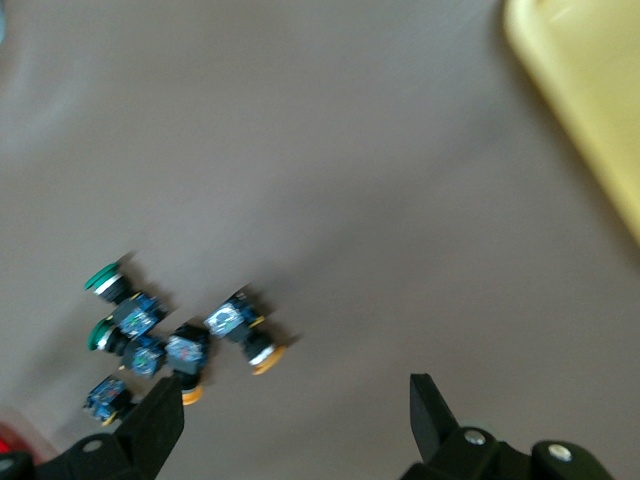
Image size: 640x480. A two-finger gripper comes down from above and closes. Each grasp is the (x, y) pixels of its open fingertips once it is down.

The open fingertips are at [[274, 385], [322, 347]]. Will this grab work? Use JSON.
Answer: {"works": false, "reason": "misses"}

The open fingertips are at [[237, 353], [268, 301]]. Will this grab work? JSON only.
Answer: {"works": true}

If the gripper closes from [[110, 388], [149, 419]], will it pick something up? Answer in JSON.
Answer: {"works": false, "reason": "finger_hits_object"}

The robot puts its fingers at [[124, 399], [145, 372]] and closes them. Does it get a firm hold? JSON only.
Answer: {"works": false, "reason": "finger_hits_object"}

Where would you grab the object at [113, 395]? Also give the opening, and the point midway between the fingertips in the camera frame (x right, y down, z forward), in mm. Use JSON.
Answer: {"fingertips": [[95, 375], [136, 412]], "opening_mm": 65, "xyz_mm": [-247, 183, 458]}

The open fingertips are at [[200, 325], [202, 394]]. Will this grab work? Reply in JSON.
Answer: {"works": true}

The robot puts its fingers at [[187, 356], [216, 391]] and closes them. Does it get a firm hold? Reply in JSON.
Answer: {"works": false, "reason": "finger_hits_object"}

